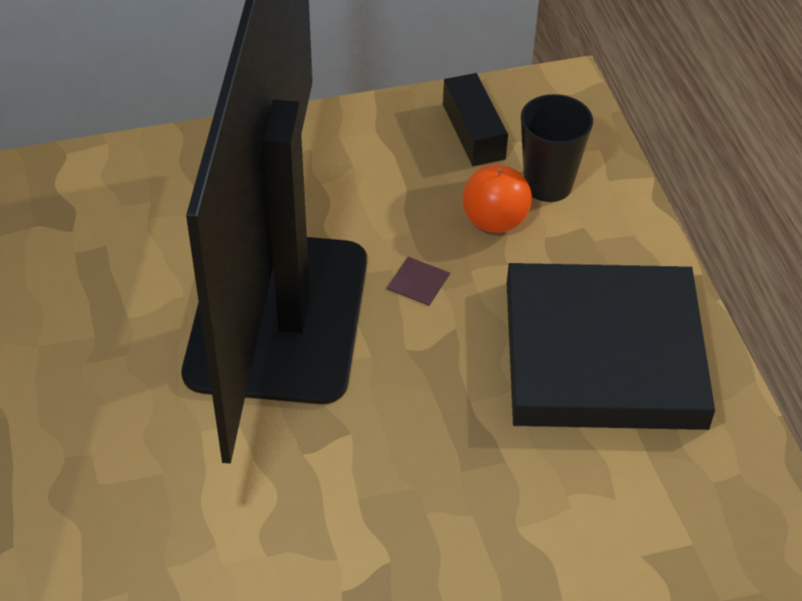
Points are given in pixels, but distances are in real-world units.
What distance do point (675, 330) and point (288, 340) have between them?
397 mm

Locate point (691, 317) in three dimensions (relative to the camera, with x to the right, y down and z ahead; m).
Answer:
(0.299, 0.017, 1.463)

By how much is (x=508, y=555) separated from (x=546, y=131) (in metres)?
0.523

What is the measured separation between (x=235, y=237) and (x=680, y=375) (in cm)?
49.4

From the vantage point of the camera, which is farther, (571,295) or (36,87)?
(36,87)

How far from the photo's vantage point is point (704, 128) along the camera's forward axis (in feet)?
8.549

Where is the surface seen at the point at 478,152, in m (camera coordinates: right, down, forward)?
(0.090, -0.170, 1.635)

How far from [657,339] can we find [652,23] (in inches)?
59.00

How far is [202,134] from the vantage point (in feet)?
5.511

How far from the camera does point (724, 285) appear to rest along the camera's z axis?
2.359 metres

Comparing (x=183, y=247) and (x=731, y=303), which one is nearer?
(x=183, y=247)

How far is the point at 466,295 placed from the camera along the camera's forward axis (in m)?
1.523

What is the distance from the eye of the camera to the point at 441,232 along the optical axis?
5.193ft

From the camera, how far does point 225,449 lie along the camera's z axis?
1239 millimetres

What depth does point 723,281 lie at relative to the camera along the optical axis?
2364mm

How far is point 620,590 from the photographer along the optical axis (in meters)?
1.296

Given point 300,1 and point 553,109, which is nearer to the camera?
point 300,1
